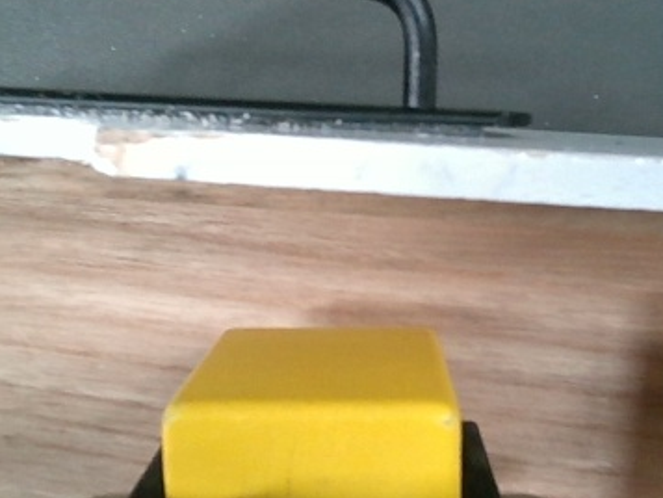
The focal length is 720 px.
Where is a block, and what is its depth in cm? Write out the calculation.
Position in the image: (312, 439)
Opposite edges: (168, 493), (459, 493)
Size in pixels = 459 - 168 = 291 px
Physical size ≈ 4.8 cm
Depth = focal length * physical size / size in pixels = 720 * 4.8 / 291 = 11.9 cm
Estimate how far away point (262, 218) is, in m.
0.189
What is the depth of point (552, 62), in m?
0.292
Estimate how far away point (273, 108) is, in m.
0.147
